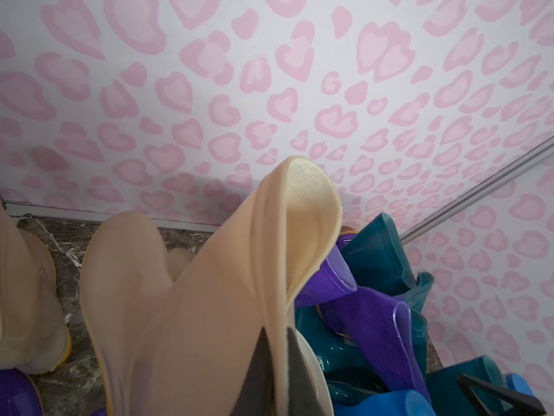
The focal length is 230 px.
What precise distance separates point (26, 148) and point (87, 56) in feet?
0.70

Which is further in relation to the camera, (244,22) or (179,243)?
(179,243)

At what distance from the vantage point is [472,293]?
753 mm

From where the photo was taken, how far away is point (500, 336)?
0.68 metres

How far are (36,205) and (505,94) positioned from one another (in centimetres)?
101.7

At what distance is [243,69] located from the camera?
363mm

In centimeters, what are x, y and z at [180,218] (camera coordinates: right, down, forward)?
(-25.3, 2.5, 61.1)

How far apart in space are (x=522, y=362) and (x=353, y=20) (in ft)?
2.99

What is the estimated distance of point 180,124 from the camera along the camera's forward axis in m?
0.41

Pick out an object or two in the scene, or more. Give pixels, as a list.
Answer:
- beige rain boot (203,305)

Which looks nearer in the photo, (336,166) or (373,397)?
(373,397)

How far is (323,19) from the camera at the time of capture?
0.33 meters

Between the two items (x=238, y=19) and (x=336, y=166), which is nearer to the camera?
(x=238, y=19)

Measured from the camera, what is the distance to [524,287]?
2.131ft

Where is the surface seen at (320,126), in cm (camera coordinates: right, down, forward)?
(8.8, -15.6, 47.4)

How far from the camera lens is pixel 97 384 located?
0.38 m

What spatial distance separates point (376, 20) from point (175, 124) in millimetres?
359

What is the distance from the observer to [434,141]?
567mm
